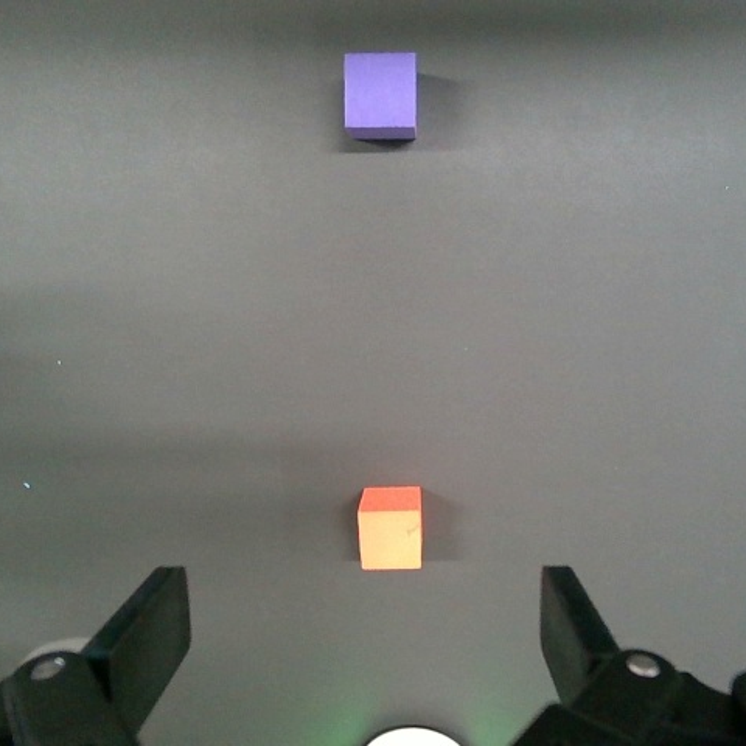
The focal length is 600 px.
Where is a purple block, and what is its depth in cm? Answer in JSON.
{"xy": [379, 78], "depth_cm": 50.6}
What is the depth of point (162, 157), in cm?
58.5
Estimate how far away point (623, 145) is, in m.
0.56
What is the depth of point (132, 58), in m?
0.57
